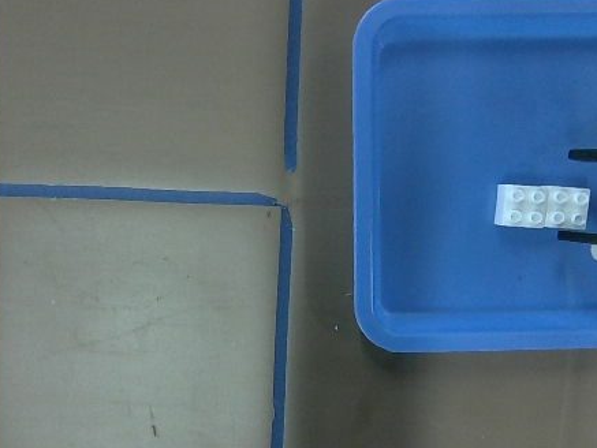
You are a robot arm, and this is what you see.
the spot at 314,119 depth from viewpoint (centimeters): 50.8
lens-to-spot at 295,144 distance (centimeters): 50.9
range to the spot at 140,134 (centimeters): 50.3
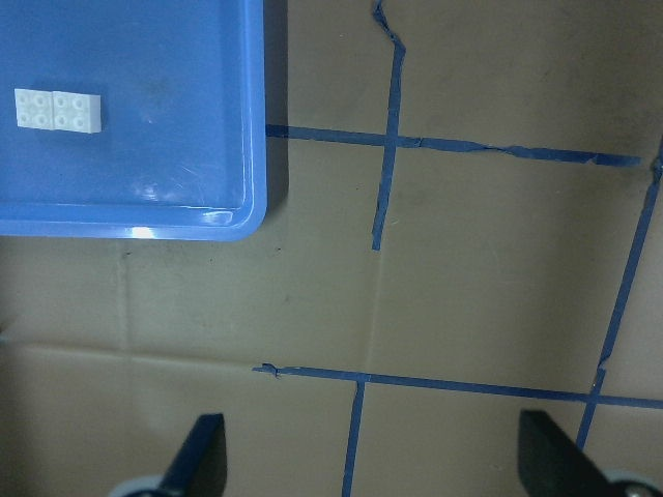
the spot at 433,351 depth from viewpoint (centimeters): 48.4
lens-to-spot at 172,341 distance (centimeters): 49.5
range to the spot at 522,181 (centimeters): 43.1
